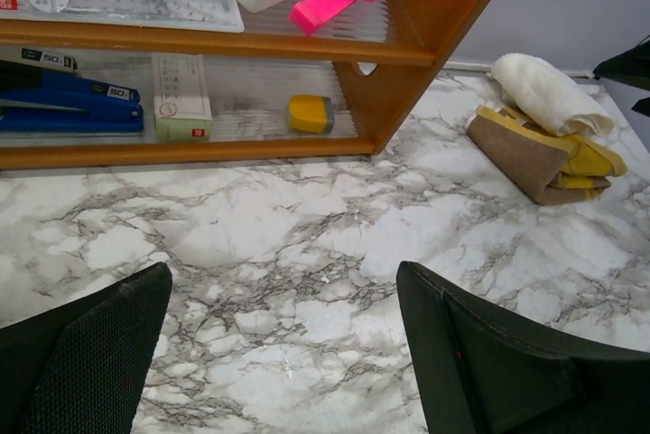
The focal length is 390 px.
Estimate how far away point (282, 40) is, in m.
0.313
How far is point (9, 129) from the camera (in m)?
0.370
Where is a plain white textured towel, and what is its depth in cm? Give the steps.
Location: (544, 92)
Endpoints: (502, 56), (587, 129)
Size in the image = √((587 - 502)² + (129 - 56)²) = 112 px
Physical size ≈ 16.6 cm
Depth = focal length · physical size / size in the image = 390 · 16.6 / 112 = 57.8 cm
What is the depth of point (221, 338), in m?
0.350
